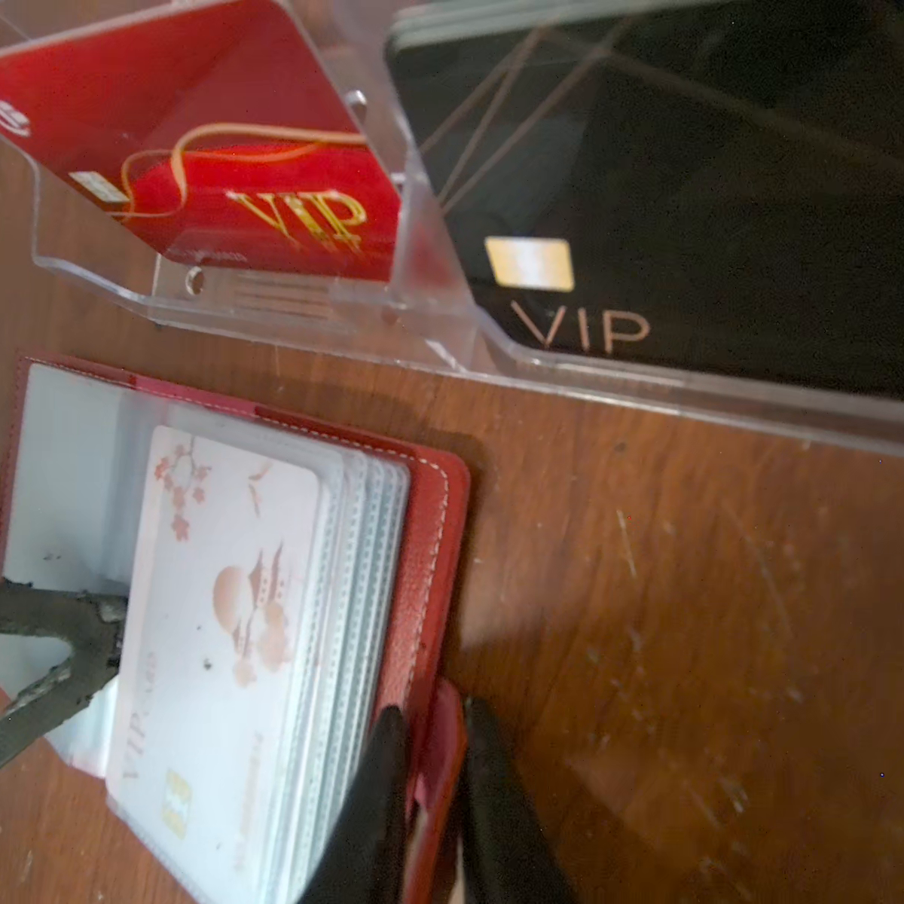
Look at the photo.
**If you push the blossom-printed white card at x=229, y=510 sideways from its left side, as seen from the camera, does it move away from the gripper or toward the gripper?**
toward the gripper

**Someone sees this photo reflected in a mirror. Which half, left or right, should they look at to find the red VIP card at x=178, y=108?**
right

**Would nudging the camera rightward bring the blossom-printed white card at x=229, y=510 closer to the middle of the view?**
no

